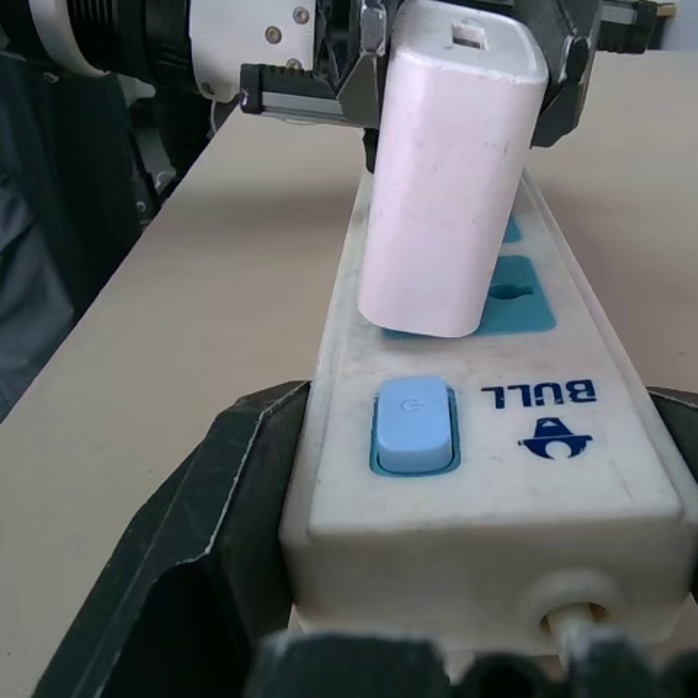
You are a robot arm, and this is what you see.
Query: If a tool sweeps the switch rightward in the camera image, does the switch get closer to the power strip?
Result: yes
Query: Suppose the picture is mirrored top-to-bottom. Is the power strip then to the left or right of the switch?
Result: right
